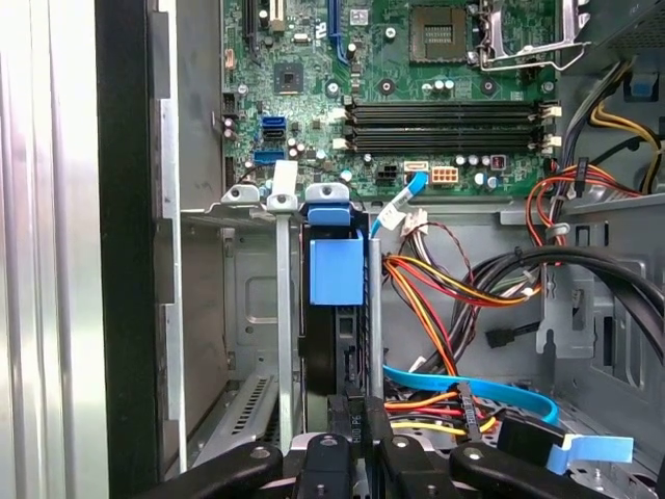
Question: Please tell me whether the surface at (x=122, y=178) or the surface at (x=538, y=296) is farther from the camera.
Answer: the surface at (x=538, y=296)

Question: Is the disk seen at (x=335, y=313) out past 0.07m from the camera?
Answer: yes

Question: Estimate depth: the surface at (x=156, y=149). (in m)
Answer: 0.151m

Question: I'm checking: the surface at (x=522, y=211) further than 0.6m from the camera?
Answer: no

